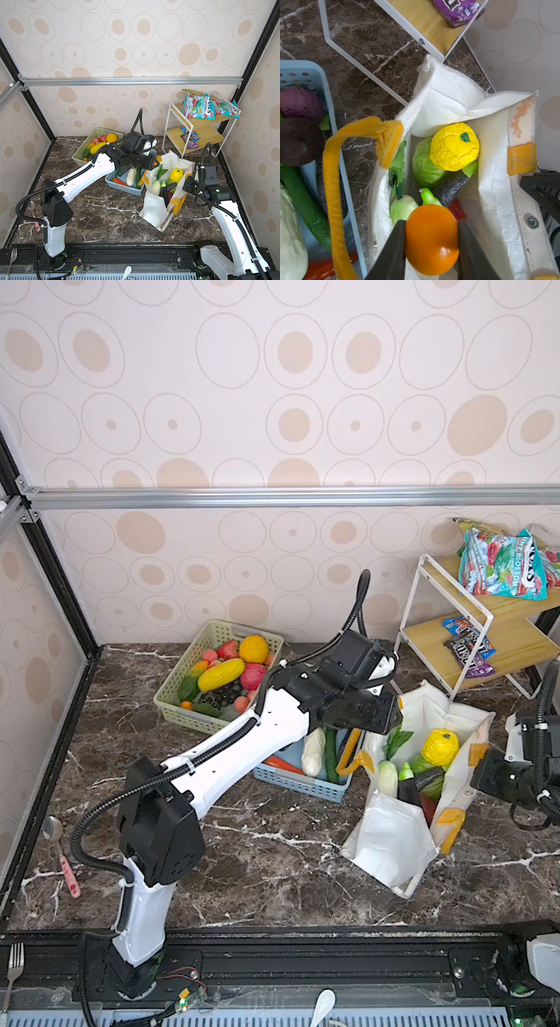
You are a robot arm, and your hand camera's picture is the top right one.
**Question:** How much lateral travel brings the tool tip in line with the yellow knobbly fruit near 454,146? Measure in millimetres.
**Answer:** right by 34

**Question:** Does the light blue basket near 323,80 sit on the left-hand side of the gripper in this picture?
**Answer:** Yes.

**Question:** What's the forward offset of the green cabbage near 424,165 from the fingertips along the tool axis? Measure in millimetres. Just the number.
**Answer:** 156

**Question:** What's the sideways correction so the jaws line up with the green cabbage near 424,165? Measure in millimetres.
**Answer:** left by 8

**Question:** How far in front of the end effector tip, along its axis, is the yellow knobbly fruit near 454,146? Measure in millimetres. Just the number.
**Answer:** 124

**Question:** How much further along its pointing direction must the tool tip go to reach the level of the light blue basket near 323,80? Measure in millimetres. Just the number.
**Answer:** 173

